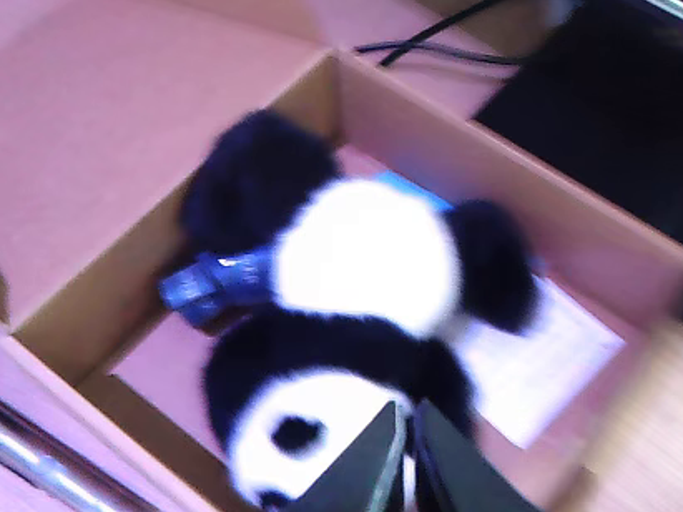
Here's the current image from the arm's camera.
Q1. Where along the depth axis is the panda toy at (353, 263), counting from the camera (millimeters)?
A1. 306 mm

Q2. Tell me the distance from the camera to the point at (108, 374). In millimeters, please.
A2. 359 mm

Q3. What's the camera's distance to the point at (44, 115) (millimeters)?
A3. 380 mm

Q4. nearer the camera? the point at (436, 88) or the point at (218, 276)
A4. the point at (218, 276)

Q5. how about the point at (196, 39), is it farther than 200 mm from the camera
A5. yes

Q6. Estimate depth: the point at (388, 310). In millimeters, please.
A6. 302 mm

